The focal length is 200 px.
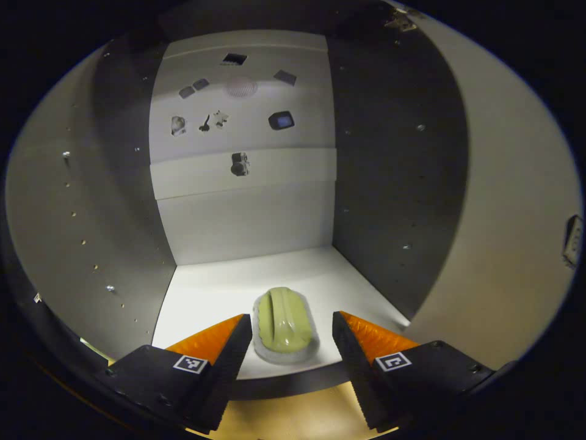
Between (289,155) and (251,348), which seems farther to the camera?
(289,155)

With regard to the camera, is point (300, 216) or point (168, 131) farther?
point (300, 216)

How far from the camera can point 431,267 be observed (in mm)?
173

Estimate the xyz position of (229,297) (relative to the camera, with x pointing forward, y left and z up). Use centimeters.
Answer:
(28.3, 10.4, -14.4)

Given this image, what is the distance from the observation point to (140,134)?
0.737 feet

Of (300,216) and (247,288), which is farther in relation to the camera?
(300,216)

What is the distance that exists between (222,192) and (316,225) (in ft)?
0.702

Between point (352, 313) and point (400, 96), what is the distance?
338mm

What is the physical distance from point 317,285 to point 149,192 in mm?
352

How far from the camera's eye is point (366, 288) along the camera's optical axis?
29.2 cm

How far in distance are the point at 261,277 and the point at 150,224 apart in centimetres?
22.9

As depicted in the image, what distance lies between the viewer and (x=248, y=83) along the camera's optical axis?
27.7 centimetres

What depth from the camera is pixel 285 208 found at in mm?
391

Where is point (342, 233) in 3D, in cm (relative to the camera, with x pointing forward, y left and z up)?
(39.0, -10.2, -3.2)

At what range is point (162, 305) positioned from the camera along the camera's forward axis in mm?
244

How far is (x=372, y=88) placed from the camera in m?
0.210

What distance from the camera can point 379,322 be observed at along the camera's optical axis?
217 millimetres

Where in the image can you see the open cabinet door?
(510, 201)
